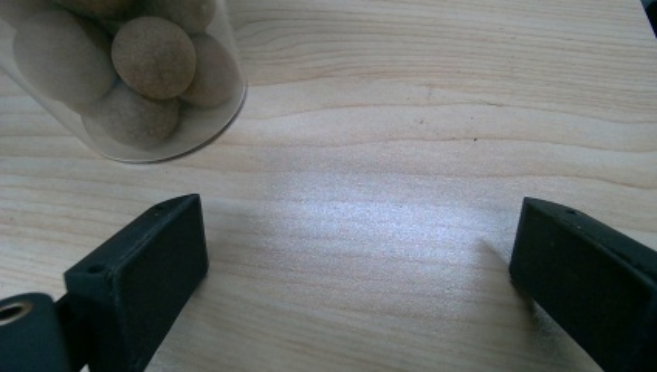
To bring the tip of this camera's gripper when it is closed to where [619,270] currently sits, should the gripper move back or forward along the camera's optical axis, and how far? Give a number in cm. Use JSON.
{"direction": "back", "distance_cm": 4.9}

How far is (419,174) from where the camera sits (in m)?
0.138

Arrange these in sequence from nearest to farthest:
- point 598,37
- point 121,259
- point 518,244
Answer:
point 121,259
point 518,244
point 598,37

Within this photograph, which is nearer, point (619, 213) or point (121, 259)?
point (121, 259)

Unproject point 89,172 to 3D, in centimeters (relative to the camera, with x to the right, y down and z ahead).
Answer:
(-10.0, -0.6, 14.0)

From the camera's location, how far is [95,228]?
129mm

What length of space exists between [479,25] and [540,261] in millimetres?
150

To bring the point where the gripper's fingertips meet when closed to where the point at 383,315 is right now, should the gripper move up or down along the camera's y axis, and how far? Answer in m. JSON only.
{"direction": "down", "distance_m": 0.037}

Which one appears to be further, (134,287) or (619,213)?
(619,213)

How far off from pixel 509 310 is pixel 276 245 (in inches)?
3.27

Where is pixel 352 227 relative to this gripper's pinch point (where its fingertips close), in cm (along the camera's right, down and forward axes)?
(0.0, 0.9, 1.6)

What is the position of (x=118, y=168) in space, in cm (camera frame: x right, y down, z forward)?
(-9.0, -0.8, 14.3)

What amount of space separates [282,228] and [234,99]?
6.4 cm

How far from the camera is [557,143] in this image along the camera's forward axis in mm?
145

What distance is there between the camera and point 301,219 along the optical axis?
13.0 centimetres

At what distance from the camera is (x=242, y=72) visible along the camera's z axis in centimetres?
15.4

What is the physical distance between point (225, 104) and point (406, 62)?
9.1cm

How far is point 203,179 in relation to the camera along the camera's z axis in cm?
14.0

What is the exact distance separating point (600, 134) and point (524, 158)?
39 millimetres

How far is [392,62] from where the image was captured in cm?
16.8

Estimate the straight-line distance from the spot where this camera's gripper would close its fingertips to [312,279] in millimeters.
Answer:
31

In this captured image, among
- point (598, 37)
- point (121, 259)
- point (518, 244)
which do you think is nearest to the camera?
point (121, 259)

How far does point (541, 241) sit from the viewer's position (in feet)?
0.272

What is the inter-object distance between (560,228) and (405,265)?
5.4 cm

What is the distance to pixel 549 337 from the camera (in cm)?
10.7

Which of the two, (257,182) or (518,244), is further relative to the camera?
(257,182)

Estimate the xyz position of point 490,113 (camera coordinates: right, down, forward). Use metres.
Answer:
(0.074, -0.033, 0.154)
